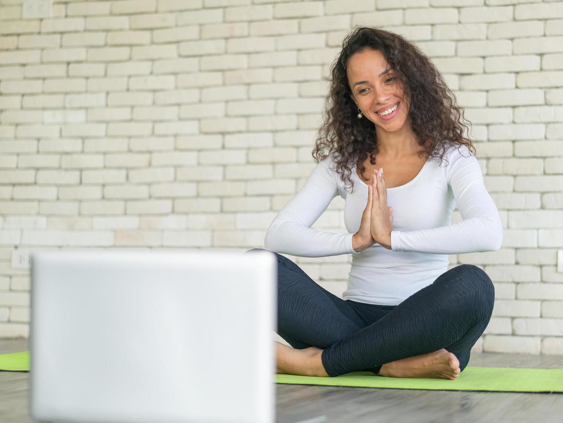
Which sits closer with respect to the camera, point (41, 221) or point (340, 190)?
point (340, 190)

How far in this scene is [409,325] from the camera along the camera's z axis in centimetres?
197

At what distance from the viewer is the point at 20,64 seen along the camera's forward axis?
13.5 ft

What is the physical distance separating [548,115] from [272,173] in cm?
131

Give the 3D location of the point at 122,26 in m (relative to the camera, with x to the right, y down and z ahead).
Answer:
(-0.82, -0.96, 4.00)

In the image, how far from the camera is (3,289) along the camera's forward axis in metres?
4.03

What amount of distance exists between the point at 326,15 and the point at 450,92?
1179 mm

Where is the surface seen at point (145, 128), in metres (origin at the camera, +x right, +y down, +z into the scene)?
(-0.69, -0.42, 3.92)

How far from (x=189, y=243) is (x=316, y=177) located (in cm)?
135

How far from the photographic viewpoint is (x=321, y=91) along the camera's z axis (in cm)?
368

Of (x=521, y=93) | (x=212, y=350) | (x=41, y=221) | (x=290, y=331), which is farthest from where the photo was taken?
(x=41, y=221)

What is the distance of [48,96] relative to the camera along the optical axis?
408 centimetres

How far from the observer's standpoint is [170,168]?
3.86 meters

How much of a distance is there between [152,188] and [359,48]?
1675 millimetres

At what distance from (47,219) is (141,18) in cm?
115

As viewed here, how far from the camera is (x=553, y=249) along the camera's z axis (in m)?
3.31

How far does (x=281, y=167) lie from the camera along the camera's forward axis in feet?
12.1

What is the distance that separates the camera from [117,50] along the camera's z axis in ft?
13.1

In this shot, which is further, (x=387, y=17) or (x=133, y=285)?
(x=387, y=17)

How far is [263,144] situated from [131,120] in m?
0.73

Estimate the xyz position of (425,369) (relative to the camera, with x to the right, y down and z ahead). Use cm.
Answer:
(40, 43, 208)

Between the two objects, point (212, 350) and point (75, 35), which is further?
point (75, 35)

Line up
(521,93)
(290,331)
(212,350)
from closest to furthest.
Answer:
(212,350), (290,331), (521,93)
